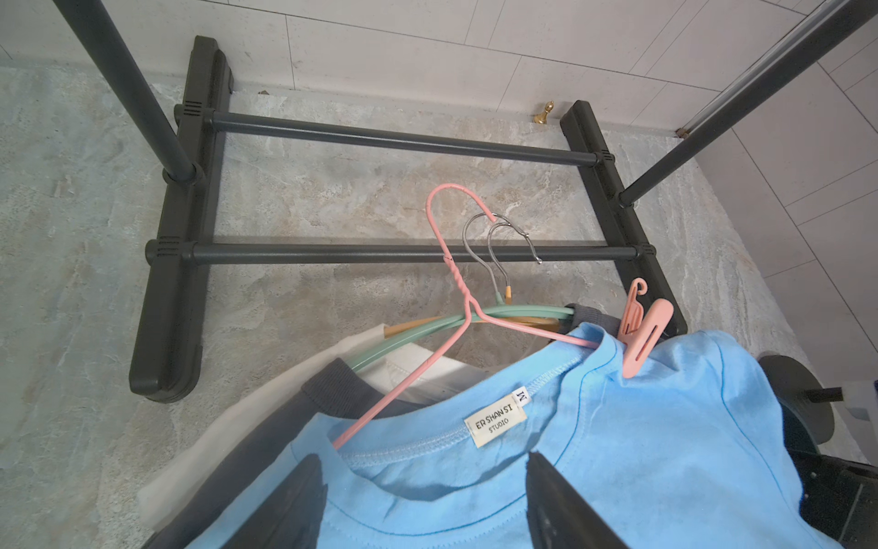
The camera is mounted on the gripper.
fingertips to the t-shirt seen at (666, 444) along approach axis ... 75 mm
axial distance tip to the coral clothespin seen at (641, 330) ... 119 mm
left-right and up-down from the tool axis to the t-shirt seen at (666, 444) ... right: 159 mm and down: 91 mm
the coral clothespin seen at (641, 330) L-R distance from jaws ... right: 153 mm
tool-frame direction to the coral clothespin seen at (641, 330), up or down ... down
